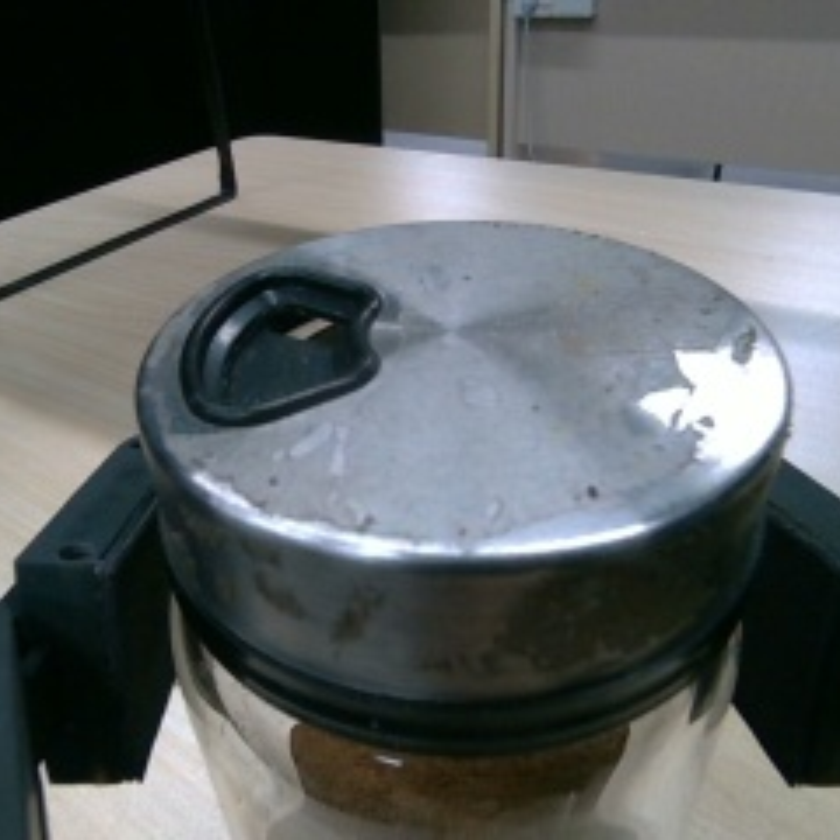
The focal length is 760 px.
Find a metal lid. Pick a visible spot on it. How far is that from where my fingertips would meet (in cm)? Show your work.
Where the fingertips would meet: pixel (426, 465), depth ~ 11.2 cm
Metal lid: pixel (463, 477), depth ~ 5.7 cm
Forward = object depth - fingertip depth = 5.7 - 11.2 = -5.5 cm
Right of the fingertips ~ -0.2 cm
Down from the fingertips ~ -0.2 cm
Straight-line distance = sqrt(forward**2 + right**2 + down**2) = sqrt((-5.5)**2 + (-0.2)**2 + (-0.2)**2) = 5.5 cm
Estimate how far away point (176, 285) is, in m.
0.420
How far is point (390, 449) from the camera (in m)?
0.060
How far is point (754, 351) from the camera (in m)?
0.070
